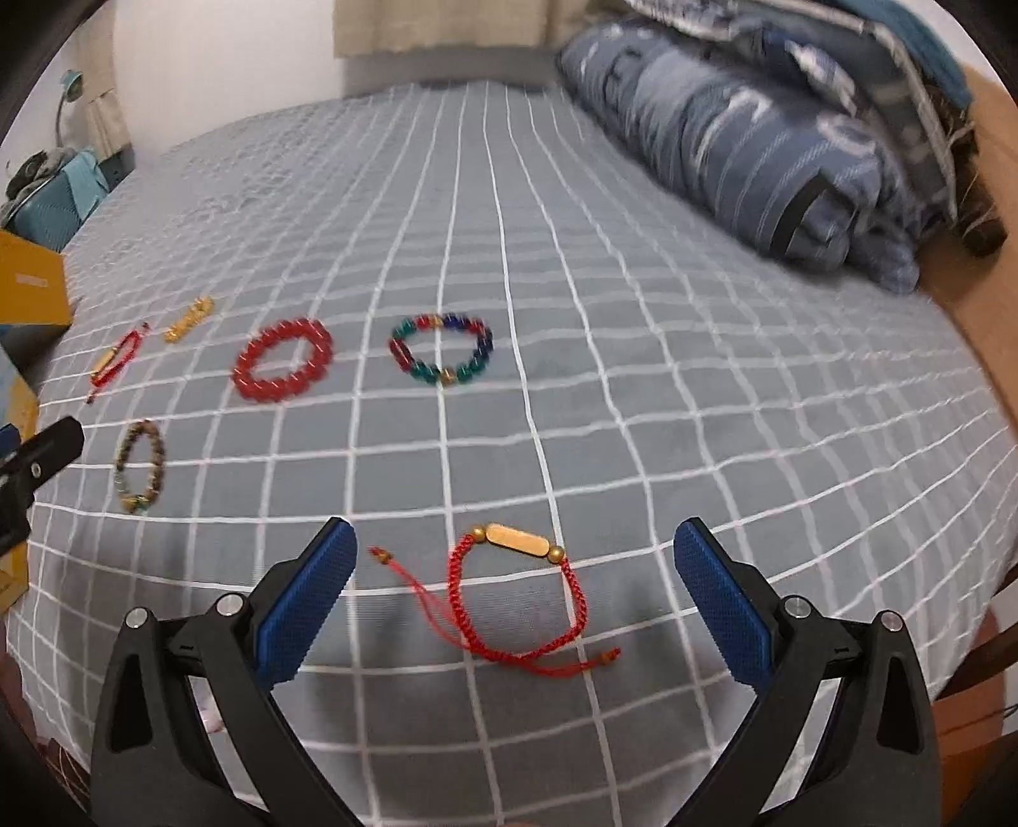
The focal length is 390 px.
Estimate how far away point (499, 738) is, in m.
0.12
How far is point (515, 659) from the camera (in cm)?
13.8
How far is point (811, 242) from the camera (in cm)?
30.4
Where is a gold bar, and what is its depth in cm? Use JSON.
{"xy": [500, 535], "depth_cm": 17.0}
